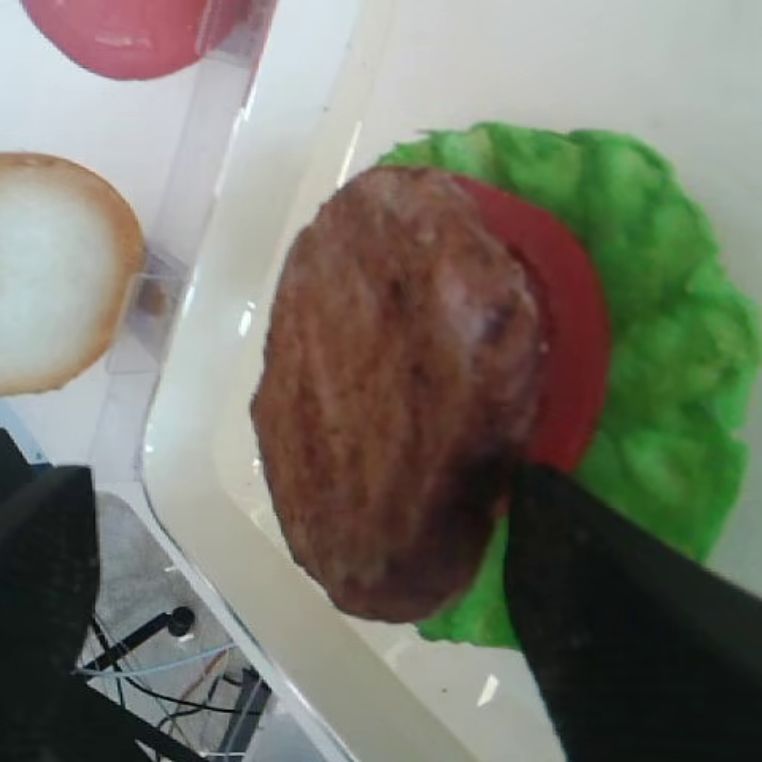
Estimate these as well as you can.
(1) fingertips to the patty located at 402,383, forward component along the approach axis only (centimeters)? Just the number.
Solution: 1.1
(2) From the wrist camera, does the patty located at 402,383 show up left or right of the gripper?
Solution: right
